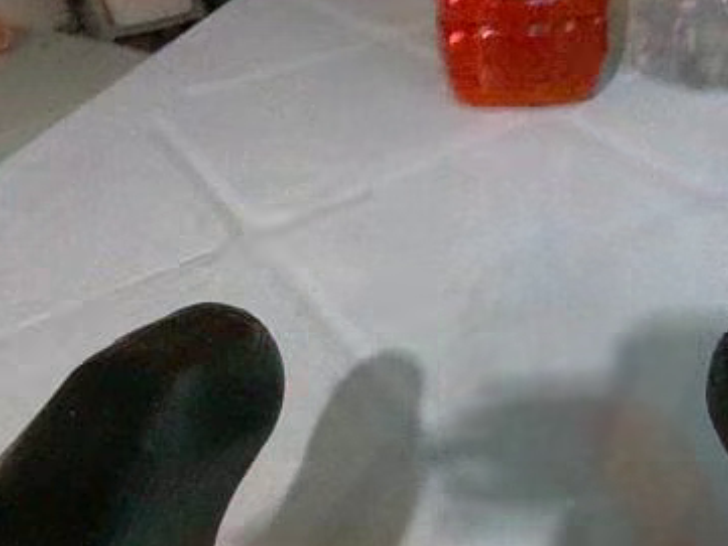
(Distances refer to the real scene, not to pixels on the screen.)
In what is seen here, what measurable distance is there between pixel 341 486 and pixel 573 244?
92 millimetres

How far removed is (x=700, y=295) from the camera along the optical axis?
0.177 m

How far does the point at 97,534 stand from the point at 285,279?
0.446 ft

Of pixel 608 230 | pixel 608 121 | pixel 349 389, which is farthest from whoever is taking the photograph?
pixel 608 121

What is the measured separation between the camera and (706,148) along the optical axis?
240 mm

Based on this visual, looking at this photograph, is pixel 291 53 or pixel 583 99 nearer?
pixel 583 99

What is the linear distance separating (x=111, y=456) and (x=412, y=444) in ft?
0.275

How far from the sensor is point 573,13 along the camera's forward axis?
253 mm

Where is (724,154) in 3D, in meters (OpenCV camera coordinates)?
(0.107, -0.035, 0.236)

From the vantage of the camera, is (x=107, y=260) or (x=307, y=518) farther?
(x=107, y=260)

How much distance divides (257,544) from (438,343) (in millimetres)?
58

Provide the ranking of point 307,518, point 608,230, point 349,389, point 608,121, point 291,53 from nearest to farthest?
1. point 307,518
2. point 349,389
3. point 608,230
4. point 608,121
5. point 291,53

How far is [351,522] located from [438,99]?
190 mm

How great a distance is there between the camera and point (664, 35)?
0.270 metres

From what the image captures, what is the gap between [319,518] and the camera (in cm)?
13.5

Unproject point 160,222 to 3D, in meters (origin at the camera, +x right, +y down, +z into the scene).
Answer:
(-0.055, -0.013, 0.231)

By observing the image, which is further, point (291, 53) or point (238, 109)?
point (291, 53)

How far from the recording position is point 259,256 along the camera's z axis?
0.209m

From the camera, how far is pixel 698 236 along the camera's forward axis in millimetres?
198

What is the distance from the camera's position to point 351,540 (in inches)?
5.13

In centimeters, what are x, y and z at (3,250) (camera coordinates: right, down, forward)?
(-9.4, -0.6, 22.5)

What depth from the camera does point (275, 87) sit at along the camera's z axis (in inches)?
12.63
